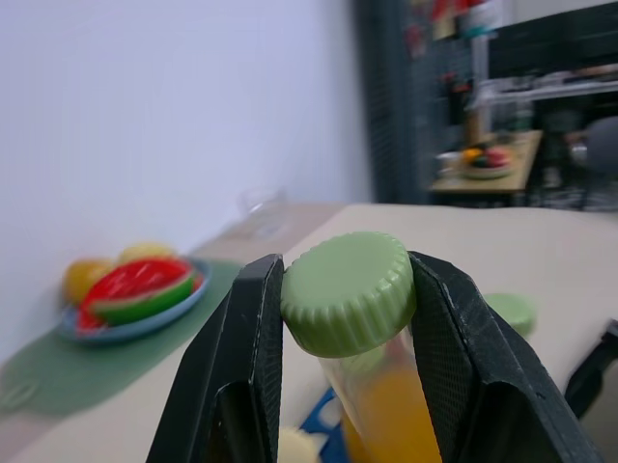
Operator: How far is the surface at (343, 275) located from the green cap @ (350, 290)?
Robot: 6 mm
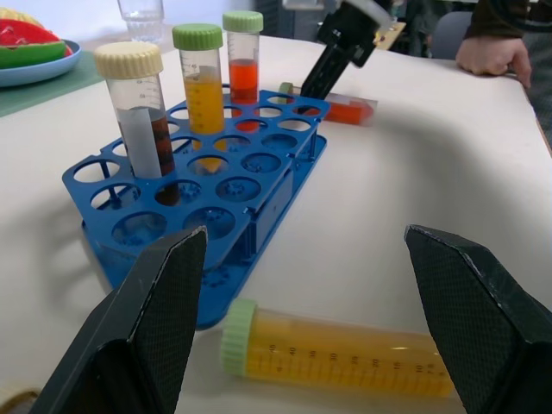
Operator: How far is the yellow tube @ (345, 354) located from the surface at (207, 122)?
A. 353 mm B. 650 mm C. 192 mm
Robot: C
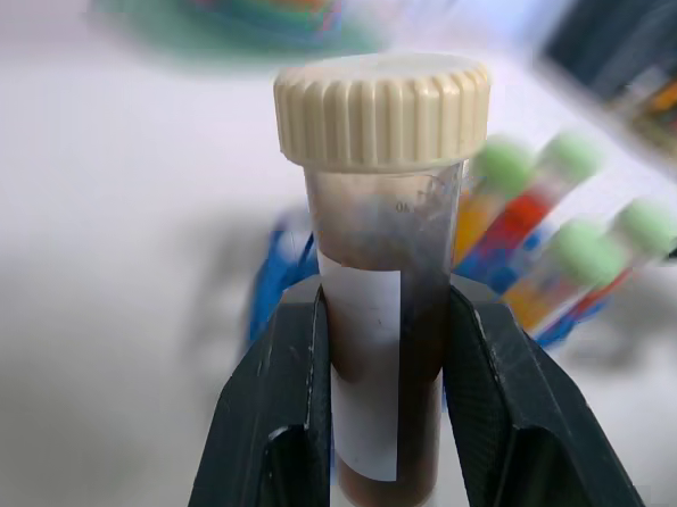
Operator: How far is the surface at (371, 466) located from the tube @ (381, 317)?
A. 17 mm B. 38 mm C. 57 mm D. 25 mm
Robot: B
